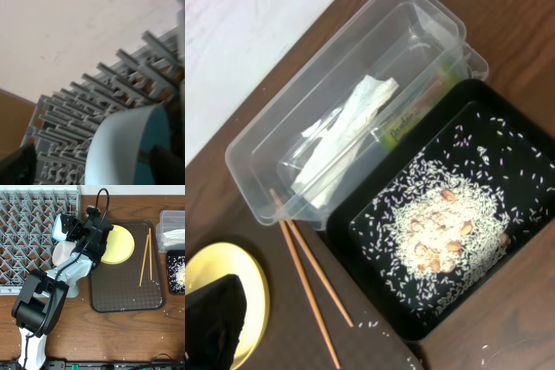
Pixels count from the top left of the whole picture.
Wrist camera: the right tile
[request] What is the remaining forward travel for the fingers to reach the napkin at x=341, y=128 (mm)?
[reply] 398
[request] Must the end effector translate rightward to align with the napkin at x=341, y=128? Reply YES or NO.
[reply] NO
